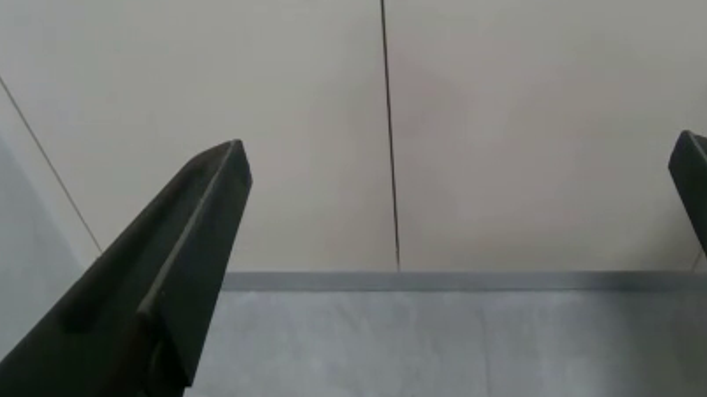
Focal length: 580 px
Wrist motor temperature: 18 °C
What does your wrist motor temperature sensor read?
My wrist motor temperature reads 18 °C.
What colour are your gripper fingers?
Black or very dark grey.
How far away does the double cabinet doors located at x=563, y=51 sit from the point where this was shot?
Approx. 525 millimeters.
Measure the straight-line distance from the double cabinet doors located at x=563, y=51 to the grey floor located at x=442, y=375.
Approx. 464 millimeters.
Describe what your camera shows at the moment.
I see plain, pale off-white panels with a thin dark vertical gap between two of them. Below them is a grey strip, and then a smooth grey surface. My two gripper fingers reach in from the left and right sides of the view.
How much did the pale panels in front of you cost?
I can't tell from the photo.
